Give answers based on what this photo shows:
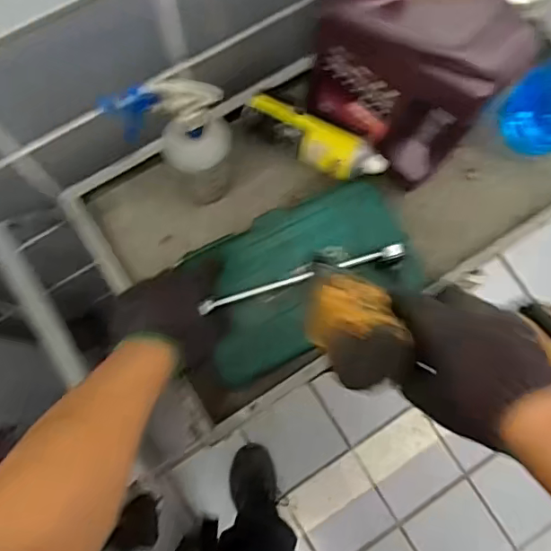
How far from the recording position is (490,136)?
2.648 feet

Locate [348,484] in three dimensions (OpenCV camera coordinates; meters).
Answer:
(0.179, 0.511, 1.315)

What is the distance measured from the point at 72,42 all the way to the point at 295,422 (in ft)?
3.380

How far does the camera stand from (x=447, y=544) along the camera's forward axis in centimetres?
130.2

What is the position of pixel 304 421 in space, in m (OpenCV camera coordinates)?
(0.072, 0.362, 1.331)

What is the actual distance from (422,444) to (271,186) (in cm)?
87.0

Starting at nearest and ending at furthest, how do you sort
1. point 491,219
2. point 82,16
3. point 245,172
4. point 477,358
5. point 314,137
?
point 477,358
point 82,16
point 314,137
point 245,172
point 491,219

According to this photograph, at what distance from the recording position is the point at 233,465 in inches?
50.70

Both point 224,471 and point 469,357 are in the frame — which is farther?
point 224,471

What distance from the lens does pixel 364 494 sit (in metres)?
1.311

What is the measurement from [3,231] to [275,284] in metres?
0.334

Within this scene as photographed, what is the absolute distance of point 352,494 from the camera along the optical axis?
131.0cm

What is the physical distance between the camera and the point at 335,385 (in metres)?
1.340

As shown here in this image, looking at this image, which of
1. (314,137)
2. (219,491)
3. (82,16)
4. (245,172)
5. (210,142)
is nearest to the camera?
(82,16)

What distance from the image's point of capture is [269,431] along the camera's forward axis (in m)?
1.319

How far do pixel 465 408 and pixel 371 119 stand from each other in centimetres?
38.1

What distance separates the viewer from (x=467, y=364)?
389mm

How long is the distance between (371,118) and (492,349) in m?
0.357

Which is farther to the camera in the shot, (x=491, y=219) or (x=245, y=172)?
(x=491, y=219)

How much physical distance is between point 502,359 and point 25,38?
19.04 inches

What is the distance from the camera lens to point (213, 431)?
63.0 centimetres

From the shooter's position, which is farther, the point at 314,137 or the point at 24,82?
the point at 314,137

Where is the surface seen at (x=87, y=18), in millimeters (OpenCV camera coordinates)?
(-177, -242, 506)
